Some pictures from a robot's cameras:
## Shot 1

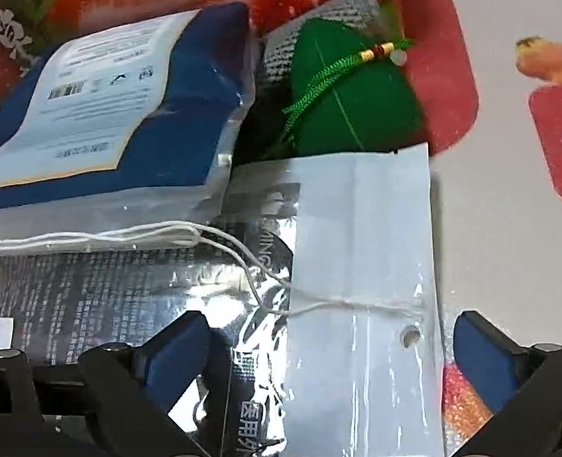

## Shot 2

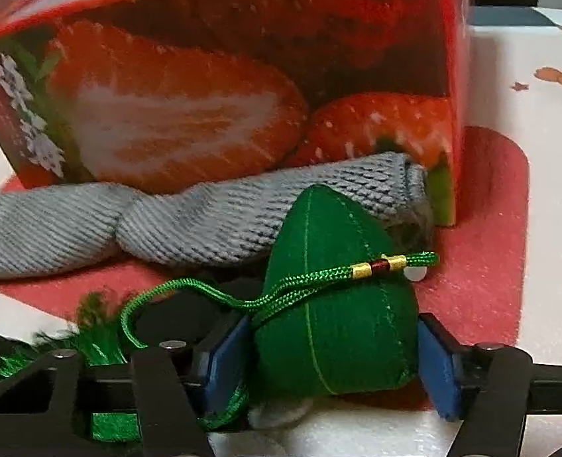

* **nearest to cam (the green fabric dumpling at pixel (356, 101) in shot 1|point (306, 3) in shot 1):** the green fabric dumpling at pixel (356, 101) in shot 1
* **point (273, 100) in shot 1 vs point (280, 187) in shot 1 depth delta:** 5 centimeters
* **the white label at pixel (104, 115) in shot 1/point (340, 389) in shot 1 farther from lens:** the white label at pixel (104, 115) in shot 1
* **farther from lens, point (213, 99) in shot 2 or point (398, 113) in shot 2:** point (213, 99) in shot 2
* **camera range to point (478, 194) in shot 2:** 23 centimeters
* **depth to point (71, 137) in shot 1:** 20 centimeters
